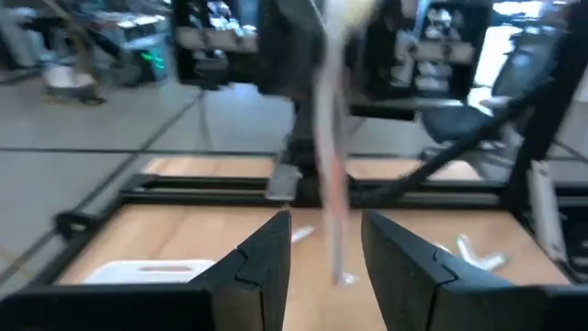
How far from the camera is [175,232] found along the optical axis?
19.64 inches

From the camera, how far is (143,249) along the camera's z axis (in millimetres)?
465

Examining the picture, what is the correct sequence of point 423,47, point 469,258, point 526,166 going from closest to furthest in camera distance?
point 423,47, point 469,258, point 526,166

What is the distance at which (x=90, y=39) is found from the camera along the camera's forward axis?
12.029ft

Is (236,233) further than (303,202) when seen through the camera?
No

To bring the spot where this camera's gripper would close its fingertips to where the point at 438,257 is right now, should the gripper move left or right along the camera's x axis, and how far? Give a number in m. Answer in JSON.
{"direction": "right", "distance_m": 0.023}

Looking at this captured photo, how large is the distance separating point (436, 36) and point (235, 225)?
421mm

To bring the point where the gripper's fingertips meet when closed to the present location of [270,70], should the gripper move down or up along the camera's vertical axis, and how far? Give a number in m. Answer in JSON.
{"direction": "up", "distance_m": 0.074}

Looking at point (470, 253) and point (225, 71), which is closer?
point (225, 71)

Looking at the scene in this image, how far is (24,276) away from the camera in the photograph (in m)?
1.442

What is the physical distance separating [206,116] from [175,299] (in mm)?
3286

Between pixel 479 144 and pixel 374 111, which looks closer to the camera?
pixel 479 144

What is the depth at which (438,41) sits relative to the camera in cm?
17.5

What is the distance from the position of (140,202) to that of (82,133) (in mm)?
2902

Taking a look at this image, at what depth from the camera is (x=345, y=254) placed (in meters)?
0.450

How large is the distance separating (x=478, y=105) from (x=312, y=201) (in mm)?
2021

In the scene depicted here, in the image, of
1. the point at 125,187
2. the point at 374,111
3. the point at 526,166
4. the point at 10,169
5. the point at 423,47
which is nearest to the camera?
the point at 423,47

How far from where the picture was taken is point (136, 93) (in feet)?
12.630

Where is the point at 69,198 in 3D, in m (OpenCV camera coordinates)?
(-1.521, 0.199, 1.972)

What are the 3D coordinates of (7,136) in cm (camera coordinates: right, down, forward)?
(-275.7, -30.4, 281.6)

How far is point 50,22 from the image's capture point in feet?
11.358

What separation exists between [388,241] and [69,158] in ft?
9.944

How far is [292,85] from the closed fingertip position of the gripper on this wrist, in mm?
82

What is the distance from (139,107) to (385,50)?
3.807m

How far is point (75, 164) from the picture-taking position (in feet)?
7.748

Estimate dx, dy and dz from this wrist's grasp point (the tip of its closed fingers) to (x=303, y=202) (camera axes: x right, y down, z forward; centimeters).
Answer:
(0.3, 4.3, 43.0)

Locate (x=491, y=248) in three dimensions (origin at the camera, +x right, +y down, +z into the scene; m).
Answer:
(0.299, 0.123, 0.452)
